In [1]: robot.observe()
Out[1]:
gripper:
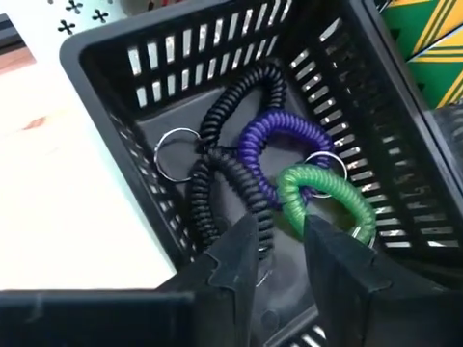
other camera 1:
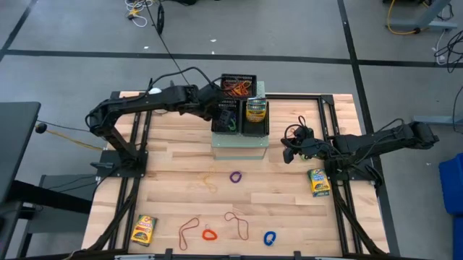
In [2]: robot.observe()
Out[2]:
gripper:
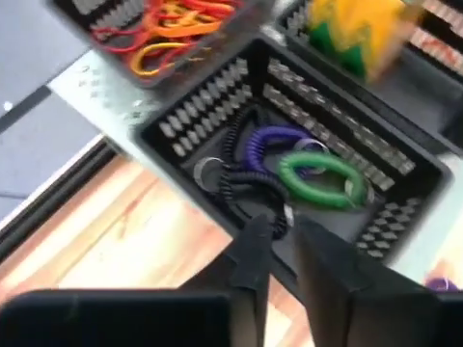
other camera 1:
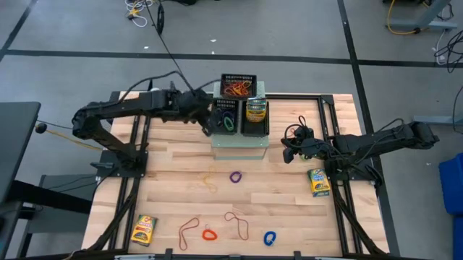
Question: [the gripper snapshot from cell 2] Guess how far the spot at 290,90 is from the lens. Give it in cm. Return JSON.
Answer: {"value_cm": 23.1}

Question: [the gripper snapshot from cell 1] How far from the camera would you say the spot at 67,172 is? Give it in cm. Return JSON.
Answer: {"value_cm": 28.3}

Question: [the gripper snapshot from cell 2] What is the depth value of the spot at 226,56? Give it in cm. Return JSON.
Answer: {"value_cm": 21.1}

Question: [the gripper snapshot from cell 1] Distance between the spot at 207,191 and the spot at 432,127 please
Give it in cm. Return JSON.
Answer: {"value_cm": 10.4}

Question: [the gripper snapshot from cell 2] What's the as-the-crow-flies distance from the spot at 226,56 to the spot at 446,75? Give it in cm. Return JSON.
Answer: {"value_cm": 18.6}

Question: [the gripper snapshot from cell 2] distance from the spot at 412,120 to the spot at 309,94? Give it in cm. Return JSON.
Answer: {"value_cm": 7.1}

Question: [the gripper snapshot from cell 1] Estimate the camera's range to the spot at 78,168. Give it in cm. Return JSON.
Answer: {"value_cm": 28.5}

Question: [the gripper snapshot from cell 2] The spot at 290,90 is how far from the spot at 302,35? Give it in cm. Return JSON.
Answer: {"value_cm": 3.9}

